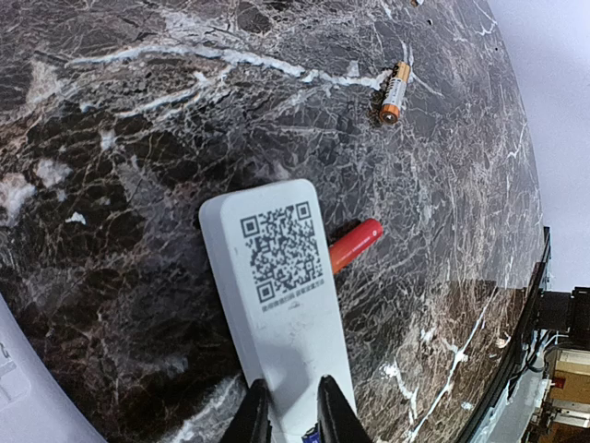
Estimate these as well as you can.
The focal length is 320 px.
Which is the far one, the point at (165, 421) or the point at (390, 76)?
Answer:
Probably the point at (390, 76).
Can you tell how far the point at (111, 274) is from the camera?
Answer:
It's 8.4cm away.
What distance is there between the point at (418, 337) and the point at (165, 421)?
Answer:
Close to 15.2cm.
